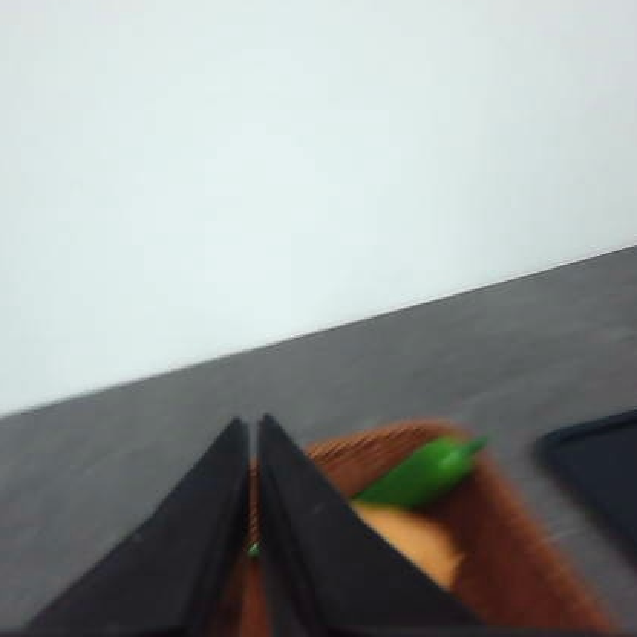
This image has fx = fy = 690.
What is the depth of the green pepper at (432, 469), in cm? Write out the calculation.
Physical span ≈ 7.5 cm
Opposite edges: (383, 503), (480, 438)
Span in the image = √((480 − 383)² + (503 − 438)²) = 117 px
Depth = focal length × physical span / span in the image = 690 × 7.5 / 117 = 44.2 cm
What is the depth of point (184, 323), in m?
0.77
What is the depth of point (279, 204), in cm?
75.1
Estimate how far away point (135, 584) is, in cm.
7.4
